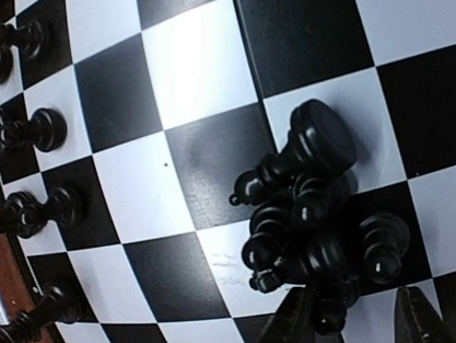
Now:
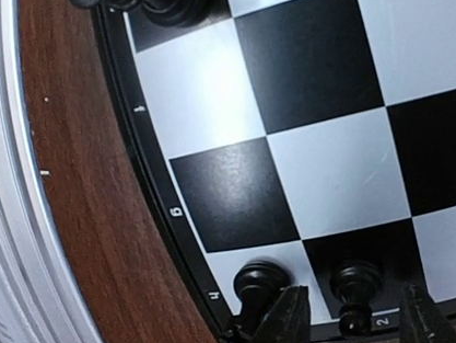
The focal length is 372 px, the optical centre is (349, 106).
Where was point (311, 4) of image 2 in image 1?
[138, 329]
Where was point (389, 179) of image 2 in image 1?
out of view
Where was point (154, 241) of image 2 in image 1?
out of view
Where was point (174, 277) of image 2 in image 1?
out of view
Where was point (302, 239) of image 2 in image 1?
out of view
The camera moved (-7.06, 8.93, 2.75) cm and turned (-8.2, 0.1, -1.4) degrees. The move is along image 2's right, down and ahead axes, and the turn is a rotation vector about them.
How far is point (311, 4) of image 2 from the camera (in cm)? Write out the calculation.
Same point in image 1: (138, 329)
Lens distortion: too large to triangulate
Depth ≈ 8.8 cm
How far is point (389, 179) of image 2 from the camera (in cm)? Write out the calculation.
Same point in image 1: out of view, so can't triangulate
Depth ≈ 9.5 cm
